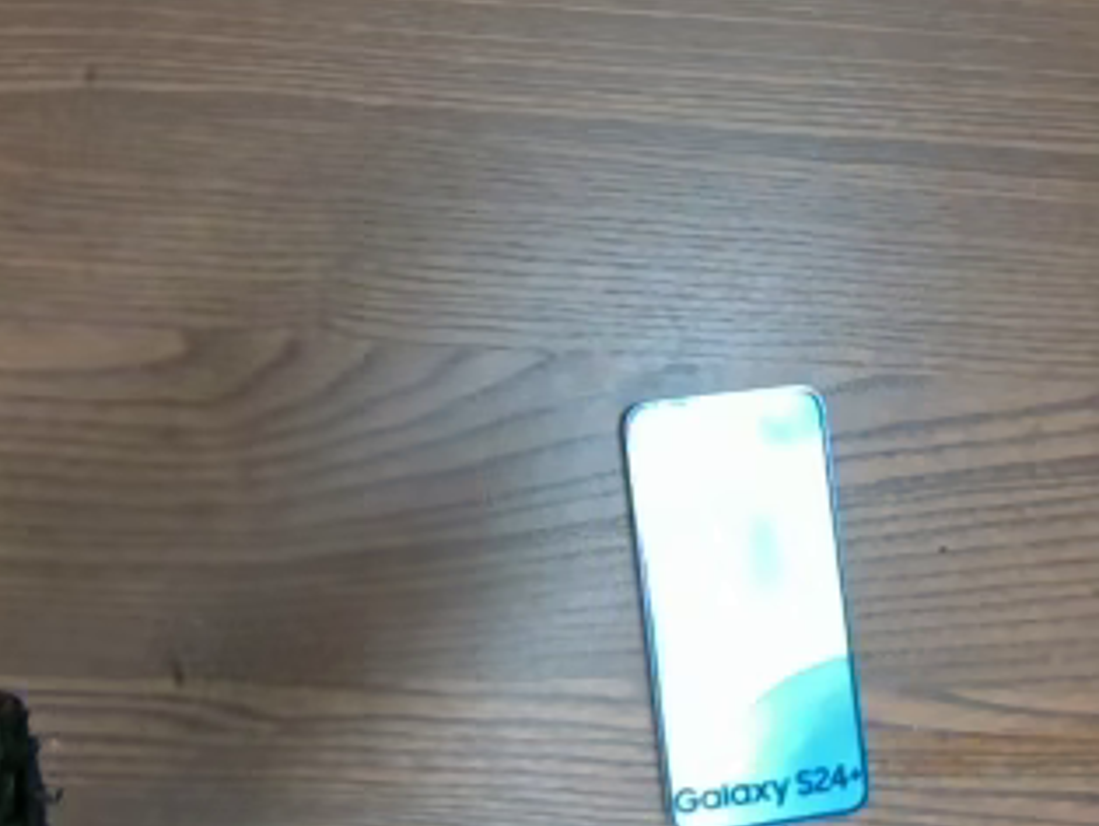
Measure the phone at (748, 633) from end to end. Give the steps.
Physical size ≈ 15.6 cm
Opposite edges: (722, 397), (770, 825)
Size in the image = sqrt((770 - 722)^2 + (825 - 397)^2) = 431 px
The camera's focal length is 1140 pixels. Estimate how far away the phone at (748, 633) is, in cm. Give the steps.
Depth = focal length * physical size / size in the image = 1140 * 15.6 / 431 = 41.3 cm
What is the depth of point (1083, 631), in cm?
44.2
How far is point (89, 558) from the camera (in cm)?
39.7
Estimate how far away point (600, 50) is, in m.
0.438
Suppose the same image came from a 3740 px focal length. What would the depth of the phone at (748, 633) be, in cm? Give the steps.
Depth = focal length * physical size / size in the image = 3740 * 15.6 / 431 = 135.4 cm
